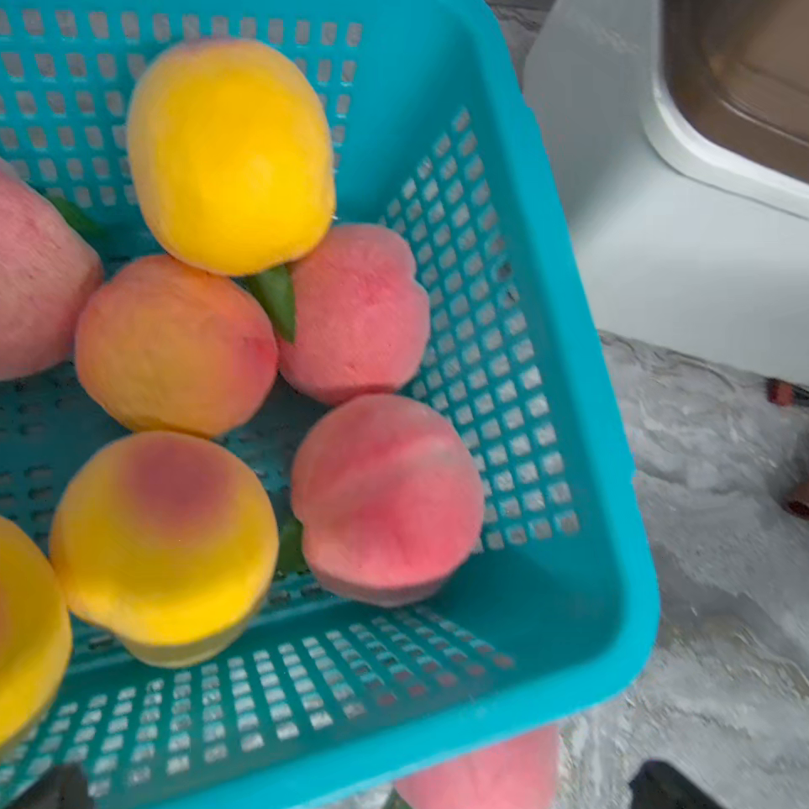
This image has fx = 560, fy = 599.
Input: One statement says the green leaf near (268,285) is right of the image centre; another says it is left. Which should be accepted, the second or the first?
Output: The second
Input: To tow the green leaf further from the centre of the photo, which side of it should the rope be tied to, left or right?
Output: Left
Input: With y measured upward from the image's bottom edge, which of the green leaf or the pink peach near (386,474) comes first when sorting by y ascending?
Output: The pink peach
